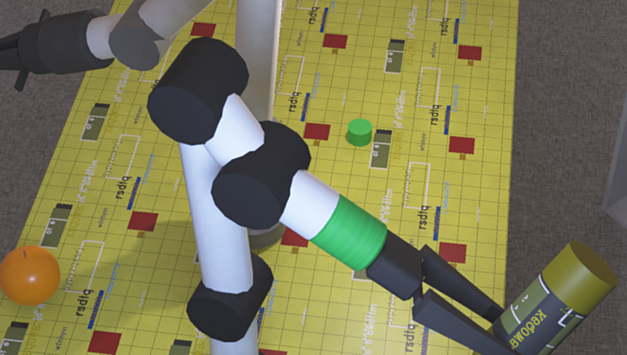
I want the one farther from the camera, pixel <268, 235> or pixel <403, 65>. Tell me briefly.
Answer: It's pixel <403, 65>.
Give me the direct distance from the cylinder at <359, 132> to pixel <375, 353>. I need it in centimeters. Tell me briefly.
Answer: ~36 centimeters
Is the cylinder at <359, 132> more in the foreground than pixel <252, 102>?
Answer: no
